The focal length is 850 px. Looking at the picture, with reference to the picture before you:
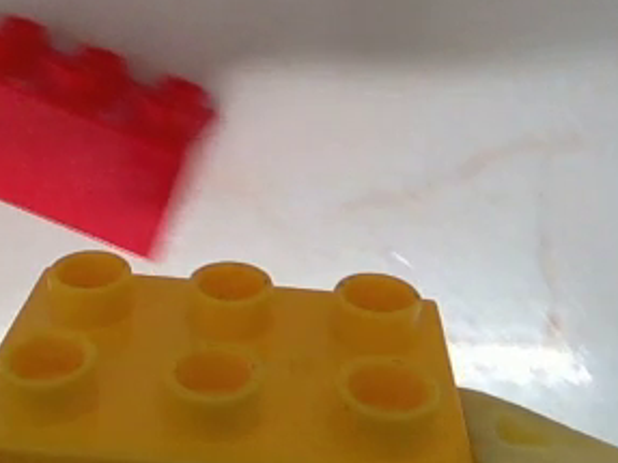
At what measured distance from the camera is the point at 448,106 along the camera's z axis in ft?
0.509

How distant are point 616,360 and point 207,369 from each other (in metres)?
0.109

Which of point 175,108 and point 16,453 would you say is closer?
point 16,453

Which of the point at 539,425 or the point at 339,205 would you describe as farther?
the point at 339,205

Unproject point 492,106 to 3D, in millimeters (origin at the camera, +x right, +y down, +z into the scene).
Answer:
(32, -23, 155)

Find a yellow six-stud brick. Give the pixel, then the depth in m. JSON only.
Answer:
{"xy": [222, 427], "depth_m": 0.079}

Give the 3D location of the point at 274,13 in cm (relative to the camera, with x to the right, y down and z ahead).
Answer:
(-0.6, -3.9, 15.1)

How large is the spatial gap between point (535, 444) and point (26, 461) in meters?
0.047

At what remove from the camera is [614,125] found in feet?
0.508

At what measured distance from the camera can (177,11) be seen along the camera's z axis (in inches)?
5.96

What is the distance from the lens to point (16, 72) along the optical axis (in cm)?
13.1

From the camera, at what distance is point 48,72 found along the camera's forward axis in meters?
0.134

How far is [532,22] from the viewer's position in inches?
5.87

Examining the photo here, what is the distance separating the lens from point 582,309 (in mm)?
167

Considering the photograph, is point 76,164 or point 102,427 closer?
point 102,427

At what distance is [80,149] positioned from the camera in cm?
12.9
